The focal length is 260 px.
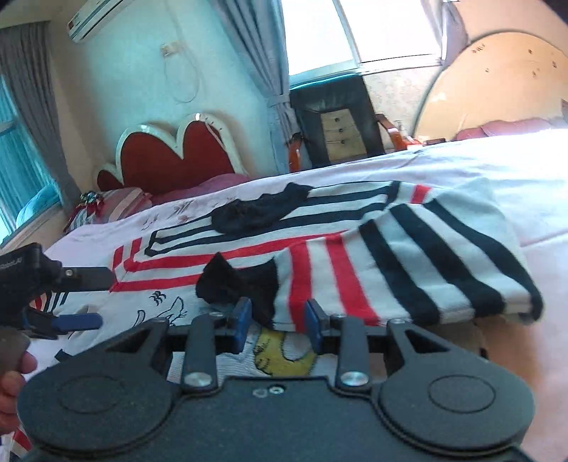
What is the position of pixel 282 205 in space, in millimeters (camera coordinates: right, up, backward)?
(5, 52, -370)

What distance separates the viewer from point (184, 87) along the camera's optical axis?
1.474 meters

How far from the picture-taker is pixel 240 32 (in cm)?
112.4

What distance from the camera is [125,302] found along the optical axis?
30.0 centimetres

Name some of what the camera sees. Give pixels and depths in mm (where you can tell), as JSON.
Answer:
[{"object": "red heart-shaped headboard", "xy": [174, 156], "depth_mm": 1713}, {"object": "dark chair", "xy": [337, 121], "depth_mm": 1327}, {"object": "pale floral sheet", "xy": [515, 171]}]

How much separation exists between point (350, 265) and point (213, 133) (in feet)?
5.260

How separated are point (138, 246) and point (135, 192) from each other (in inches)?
56.97

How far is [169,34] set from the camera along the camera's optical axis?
4.103 feet

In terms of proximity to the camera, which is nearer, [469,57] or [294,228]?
[294,228]

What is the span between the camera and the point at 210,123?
153.8 cm

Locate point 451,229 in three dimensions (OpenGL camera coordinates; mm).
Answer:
(161, 12, -209)

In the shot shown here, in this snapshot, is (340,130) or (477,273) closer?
(477,273)

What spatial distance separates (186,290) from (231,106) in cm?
155.0

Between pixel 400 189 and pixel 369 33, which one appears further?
pixel 369 33

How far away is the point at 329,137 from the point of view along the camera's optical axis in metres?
1.372

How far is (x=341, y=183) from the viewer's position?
0.375 m

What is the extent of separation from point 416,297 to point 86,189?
2.553 metres

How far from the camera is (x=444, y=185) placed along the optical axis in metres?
0.285
